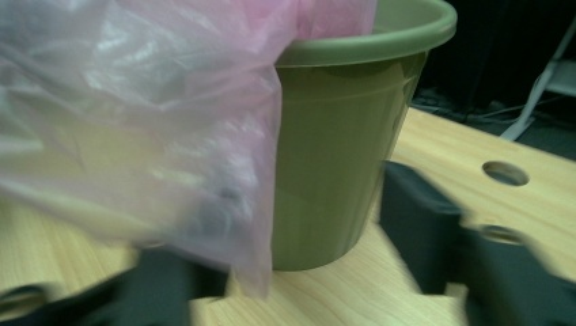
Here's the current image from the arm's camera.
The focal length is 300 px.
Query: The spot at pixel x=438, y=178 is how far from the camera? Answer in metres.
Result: Around 0.355 metres.
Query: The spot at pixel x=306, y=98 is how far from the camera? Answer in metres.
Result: Around 0.150 metres.
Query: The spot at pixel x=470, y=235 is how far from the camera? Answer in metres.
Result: Around 0.069 metres.
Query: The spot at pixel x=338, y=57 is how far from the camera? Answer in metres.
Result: Around 0.131 metres.
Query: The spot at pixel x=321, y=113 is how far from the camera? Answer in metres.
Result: Around 0.157 metres.
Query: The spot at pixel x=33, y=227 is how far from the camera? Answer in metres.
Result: Around 0.304 metres.
